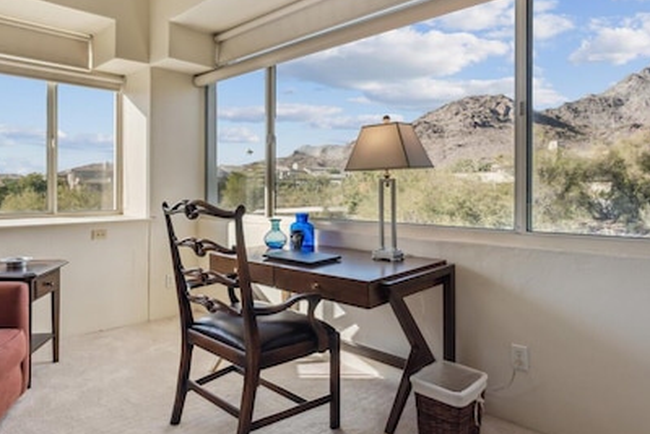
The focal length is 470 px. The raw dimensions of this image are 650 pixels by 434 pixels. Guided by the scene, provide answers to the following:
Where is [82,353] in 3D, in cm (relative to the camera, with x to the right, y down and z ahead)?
(-163, 91, 304)

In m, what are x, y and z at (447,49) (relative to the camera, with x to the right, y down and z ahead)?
(0.67, -0.93, 2.62)

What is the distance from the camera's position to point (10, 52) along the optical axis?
3.16 meters

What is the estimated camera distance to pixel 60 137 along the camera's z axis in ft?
11.7

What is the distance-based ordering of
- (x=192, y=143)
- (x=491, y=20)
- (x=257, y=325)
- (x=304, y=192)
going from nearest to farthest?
(x=257, y=325) < (x=491, y=20) < (x=304, y=192) < (x=192, y=143)

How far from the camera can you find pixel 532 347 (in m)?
2.27

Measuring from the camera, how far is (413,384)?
212 cm

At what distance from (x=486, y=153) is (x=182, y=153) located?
2.53 m

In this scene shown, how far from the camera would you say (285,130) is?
352 cm

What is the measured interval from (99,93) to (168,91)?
2.00ft

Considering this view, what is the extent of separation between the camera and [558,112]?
228 cm

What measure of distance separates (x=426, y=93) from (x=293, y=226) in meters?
1.10

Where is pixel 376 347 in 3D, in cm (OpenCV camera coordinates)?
(30, 78, 293)

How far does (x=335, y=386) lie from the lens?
7.21ft

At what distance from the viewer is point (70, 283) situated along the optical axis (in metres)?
3.32

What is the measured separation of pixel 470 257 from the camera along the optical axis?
2.44 m

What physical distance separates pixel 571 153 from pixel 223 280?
1.67 metres

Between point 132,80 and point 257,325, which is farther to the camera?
point 132,80

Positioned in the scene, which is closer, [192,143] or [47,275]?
[47,275]

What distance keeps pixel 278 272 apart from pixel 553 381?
1313mm

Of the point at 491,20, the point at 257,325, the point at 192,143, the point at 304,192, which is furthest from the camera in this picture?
the point at 192,143

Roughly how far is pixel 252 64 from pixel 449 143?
66.5 inches

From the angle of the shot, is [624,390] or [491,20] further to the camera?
[491,20]
